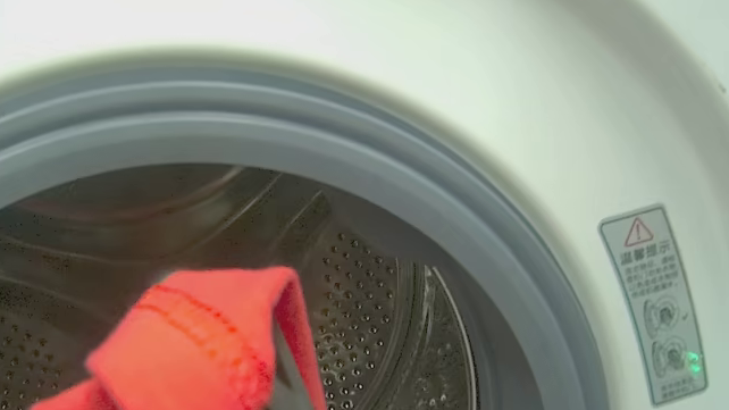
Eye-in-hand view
> Depth reading at the spot at pixel <545, 336>? Answer in a sentence.
The spot at pixel <545, 336> is at a depth of 8.1in.
> need distance the spot at pixel <620, 345> to the spot at pixel <648, 386>
Answer in a sentence.
A straight line from the spot at pixel <620, 345> to the spot at pixel <648, 386> would be 0.8in long.
> Find the depth of the spot at pixel <648, 386>. Answer in a sentence.
From the viewpoint of this photo, the spot at pixel <648, 386> is 8.6in away.
> What's the depth to the spot at pixel <726, 178>? Answer in a sentence.
The distance between the lens and the spot at pixel <726, 178> is 8.3in.
> How far off is the spot at pixel <726, 178> from the spot at pixel <642, 383>? Answer in a sentence.
As the crow flies, the spot at pixel <642, 383> to the spot at pixel <726, 178> is 2.9in.
